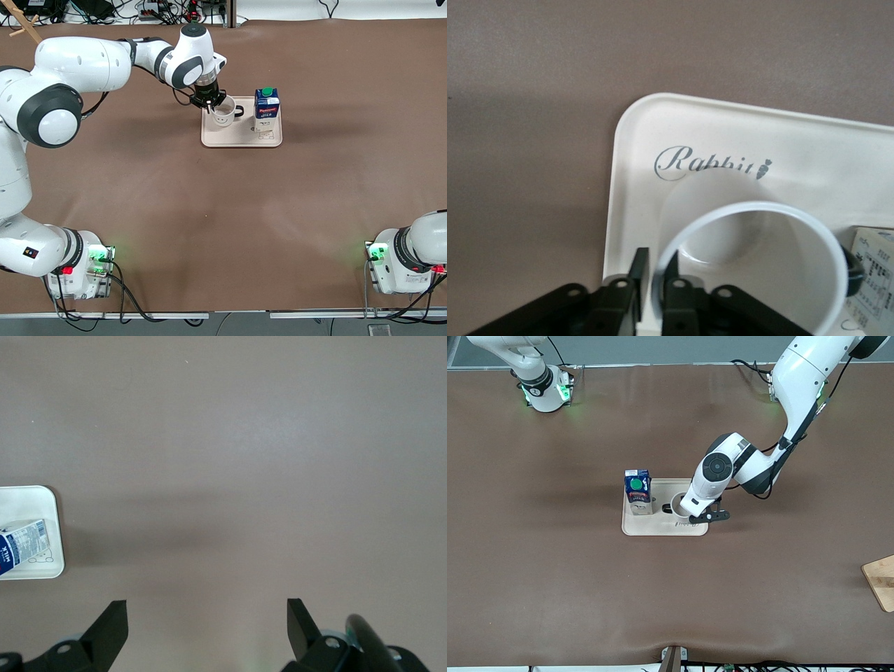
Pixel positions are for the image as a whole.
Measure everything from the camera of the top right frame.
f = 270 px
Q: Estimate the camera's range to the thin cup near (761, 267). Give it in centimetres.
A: 19.6 cm.
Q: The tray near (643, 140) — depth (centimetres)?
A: 19.1 cm.
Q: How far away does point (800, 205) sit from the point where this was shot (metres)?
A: 0.212 m.
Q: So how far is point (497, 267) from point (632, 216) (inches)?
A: 4.7 in.
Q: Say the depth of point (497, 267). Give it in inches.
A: 8.5 in.
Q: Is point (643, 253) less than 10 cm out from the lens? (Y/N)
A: N.
